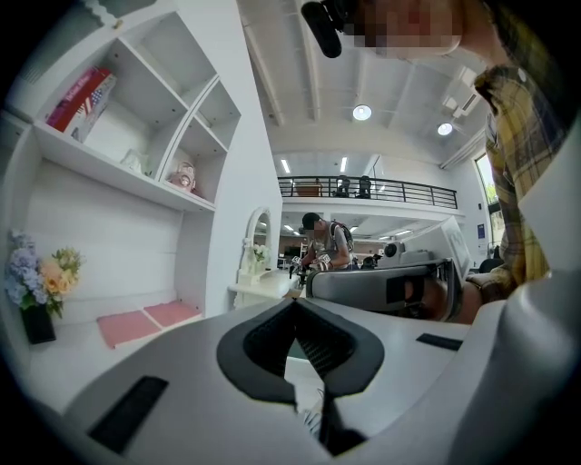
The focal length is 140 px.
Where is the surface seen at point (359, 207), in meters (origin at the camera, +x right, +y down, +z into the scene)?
(2.085, -0.753, 3.867)

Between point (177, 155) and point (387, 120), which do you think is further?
point (387, 120)

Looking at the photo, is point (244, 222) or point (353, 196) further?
point (353, 196)

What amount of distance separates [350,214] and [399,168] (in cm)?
276.0

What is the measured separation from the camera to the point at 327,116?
4.122 metres

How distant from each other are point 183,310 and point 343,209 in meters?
4.174

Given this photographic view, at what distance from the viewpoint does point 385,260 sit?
0.504 feet

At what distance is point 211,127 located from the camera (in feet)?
2.246

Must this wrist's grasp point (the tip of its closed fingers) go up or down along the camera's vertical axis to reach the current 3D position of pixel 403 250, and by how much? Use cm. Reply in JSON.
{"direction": "up", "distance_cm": 3.1}

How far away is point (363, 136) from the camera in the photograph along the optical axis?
4.000 metres

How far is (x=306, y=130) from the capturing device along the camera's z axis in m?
4.389

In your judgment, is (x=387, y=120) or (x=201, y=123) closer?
(x=201, y=123)

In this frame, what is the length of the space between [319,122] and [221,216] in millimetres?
5421

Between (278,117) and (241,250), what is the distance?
523.3 centimetres

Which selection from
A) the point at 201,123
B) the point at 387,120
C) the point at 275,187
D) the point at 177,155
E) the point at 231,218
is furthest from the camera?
the point at 387,120

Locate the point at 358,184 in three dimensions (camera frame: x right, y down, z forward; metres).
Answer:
(2.246, -1.598, 4.198)

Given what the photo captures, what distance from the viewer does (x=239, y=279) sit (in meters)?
1.163

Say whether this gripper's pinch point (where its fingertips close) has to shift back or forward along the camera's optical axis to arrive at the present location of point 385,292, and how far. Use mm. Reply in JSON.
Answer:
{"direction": "back", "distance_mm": 28}

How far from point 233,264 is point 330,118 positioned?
5773mm

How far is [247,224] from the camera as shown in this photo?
132.2 centimetres

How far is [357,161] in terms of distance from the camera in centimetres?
476.4

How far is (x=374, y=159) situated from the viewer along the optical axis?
14.812 ft

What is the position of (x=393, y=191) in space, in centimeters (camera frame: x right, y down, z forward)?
(339.7, -136.9, 383.2)

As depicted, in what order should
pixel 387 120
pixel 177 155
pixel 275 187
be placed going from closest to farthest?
pixel 177 155 → pixel 275 187 → pixel 387 120

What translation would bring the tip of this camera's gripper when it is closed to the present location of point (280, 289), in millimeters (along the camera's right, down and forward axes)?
(-100, 462, 1070)

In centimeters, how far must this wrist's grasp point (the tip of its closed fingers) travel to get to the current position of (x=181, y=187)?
67.5

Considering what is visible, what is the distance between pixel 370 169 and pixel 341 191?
6.580 feet
